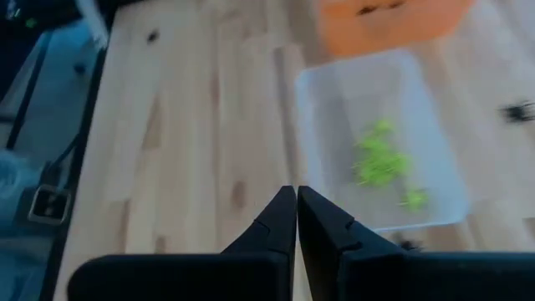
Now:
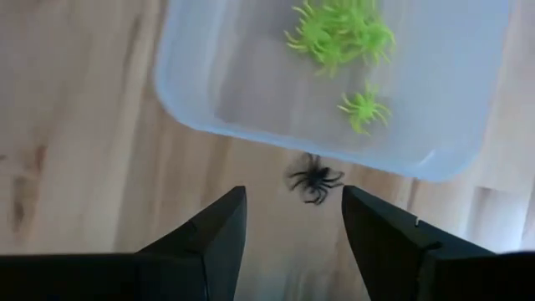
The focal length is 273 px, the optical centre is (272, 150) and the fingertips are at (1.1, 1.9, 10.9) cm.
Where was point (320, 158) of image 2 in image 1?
[401, 234]
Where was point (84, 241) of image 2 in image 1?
out of view
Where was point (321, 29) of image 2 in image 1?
[370, 170]
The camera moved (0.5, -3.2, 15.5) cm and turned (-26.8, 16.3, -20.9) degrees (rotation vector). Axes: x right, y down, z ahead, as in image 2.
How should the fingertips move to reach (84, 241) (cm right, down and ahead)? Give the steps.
Match in image 1: out of view, so can't triangulate
Depth by eye: about 15.3 cm
Right of the camera: about -10.7 cm
Down from the camera: about 5.2 cm
Offset = (right, down, depth) - fingertips = (-10.7, 5.2, 15.3) - (1.1, 1.9, 10.9) = (-11.8, 3.3, 4.4) cm
If I closed now, would that point be between the fingertips? no
